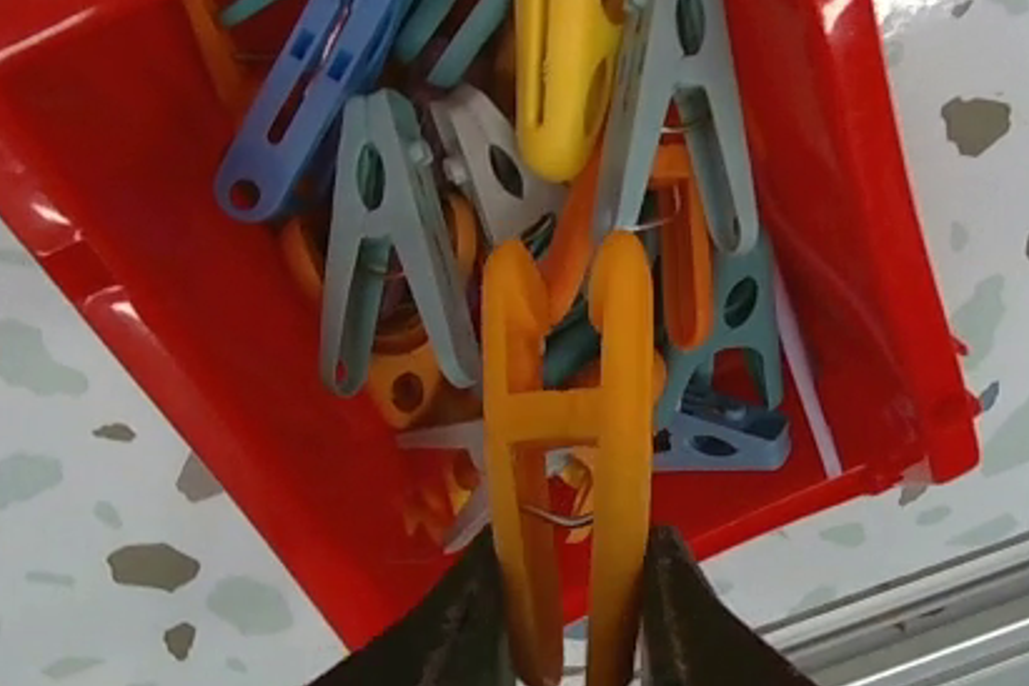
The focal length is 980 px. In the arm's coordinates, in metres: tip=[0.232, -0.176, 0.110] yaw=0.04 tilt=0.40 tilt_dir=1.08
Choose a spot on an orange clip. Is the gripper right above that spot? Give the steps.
Orange clip: at (532, 421)
Where the gripper would land: (585, 534)
Offset right in the image ≈ -0.008 m
Offset up in the image ≈ 0.025 m
Image right, in the arm's axes = (cos(yaw), sin(yaw)) = (cos(0.04), sin(0.04)) = (0.999, 0.040)
Image up, in the arm's axes = (-sin(yaw), cos(yaw)) = (-0.040, 0.999)
Move = offset right · image right + offset up · image up = -0.008 · (0.999, 0.040) + 0.025 · (-0.040, 0.999) = (-0.009, 0.025) m
Goal = tip + move = (0.232, -0.176) + (-0.009, 0.025) = (0.223, -0.151) m
Distance to move = √((-0.009)² + 0.025²) = 0.027 m
Lined up (within 0.02 m)? 0.027 ≥ 0.02, so no
